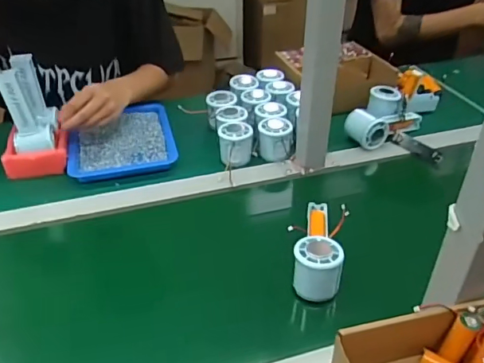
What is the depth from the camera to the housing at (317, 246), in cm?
58.5
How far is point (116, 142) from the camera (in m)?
0.815
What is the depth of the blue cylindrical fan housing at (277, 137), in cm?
78.7
